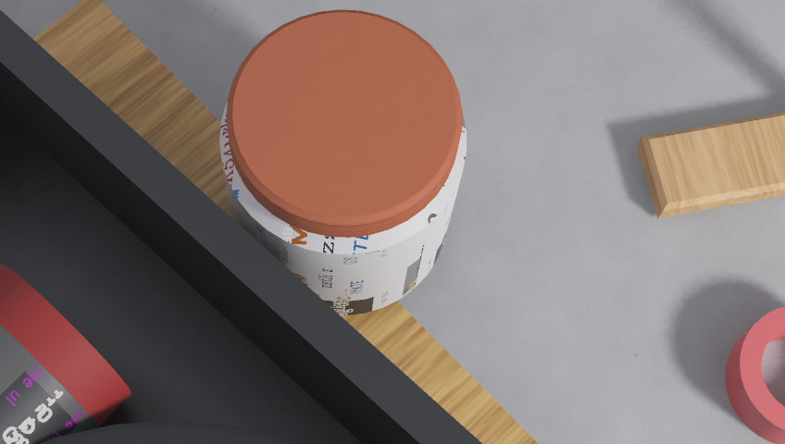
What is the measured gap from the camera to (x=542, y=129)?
0.535m

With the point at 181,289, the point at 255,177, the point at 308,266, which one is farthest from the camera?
the point at 181,289

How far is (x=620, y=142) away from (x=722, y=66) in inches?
2.12

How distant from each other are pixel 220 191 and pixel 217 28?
0.223 feet

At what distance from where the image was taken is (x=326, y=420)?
489 millimetres

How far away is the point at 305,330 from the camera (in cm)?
42.5

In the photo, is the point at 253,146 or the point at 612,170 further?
the point at 612,170

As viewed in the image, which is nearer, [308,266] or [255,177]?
[255,177]

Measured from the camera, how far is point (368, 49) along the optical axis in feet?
1.431

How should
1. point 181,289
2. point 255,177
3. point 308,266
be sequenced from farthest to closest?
point 181,289, point 308,266, point 255,177

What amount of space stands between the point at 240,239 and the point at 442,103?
75 millimetres

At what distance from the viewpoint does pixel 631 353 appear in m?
0.506

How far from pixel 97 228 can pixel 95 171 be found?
42 mm

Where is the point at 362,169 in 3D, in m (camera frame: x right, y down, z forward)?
(-0.009, -0.016, 0.422)

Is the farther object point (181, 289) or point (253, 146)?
point (181, 289)

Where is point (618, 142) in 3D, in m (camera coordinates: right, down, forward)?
(0.086, -0.030, 0.534)

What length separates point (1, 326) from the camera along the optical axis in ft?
1.420

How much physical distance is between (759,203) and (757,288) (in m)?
0.034

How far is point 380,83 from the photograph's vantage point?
43.2 cm

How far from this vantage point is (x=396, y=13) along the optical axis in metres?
0.548

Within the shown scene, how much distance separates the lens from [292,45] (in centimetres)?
43.5

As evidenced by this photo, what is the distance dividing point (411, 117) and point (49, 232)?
15.6cm

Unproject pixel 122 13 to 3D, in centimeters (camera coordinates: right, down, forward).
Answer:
(-10.5, -8.1, 54.2)
